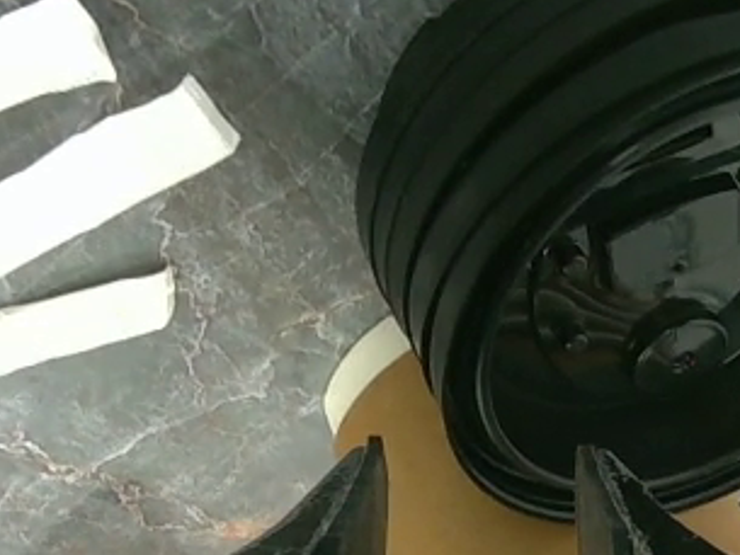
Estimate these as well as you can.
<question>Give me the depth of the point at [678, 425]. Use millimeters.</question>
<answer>The camera is 160 mm from the point at [678, 425].</answer>
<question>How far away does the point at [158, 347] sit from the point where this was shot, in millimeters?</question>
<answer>Close to 189 mm.</answer>
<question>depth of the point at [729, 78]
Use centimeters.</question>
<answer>Estimated at 11.8 cm.</answer>
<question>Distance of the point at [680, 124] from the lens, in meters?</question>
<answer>0.119 m from the camera.</answer>
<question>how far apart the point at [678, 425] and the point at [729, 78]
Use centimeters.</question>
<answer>Somewhere around 6.7 cm.</answer>
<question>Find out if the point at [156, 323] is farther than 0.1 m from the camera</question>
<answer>Yes</answer>
